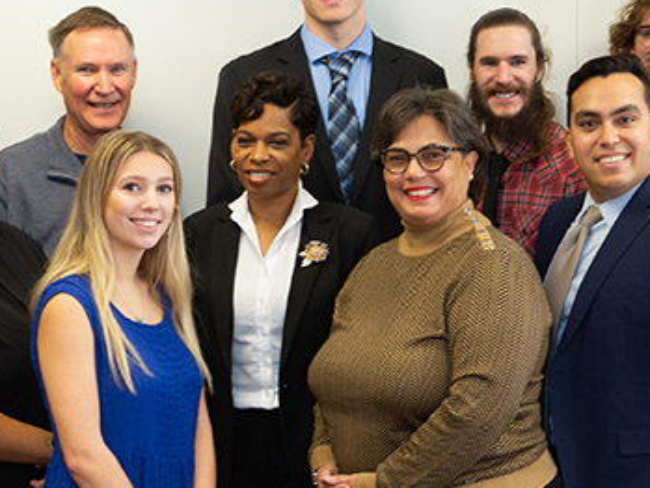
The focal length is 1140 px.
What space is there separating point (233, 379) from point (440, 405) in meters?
0.54

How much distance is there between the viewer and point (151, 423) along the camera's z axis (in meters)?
2.15

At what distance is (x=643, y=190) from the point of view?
2.33 metres

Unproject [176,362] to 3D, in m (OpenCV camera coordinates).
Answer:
(-0.29, 0.23, 2.19)

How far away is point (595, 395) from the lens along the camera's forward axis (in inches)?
91.2

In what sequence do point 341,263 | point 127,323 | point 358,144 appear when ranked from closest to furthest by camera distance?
1. point 127,323
2. point 341,263
3. point 358,144

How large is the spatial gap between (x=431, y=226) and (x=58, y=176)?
4.17 feet

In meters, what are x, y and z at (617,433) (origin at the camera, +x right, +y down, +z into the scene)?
(0.57, 0.37, 2.29)

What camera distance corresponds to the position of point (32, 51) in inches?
137

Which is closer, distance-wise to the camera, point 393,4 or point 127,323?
point 127,323

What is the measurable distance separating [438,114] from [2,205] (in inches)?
55.5

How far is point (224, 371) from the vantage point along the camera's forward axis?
2.46 m

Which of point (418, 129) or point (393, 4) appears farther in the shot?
point (393, 4)

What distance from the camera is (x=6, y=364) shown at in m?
2.31

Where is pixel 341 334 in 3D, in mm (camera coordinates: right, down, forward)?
(32, 183, 2321)

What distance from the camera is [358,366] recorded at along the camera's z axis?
2.24m

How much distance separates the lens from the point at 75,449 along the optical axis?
2.05 meters

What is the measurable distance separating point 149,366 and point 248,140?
24.2 inches

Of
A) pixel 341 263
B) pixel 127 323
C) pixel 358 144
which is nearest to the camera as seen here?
pixel 127 323

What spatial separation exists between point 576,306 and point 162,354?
84cm

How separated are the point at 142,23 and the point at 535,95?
1236 millimetres

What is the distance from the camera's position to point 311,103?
256cm
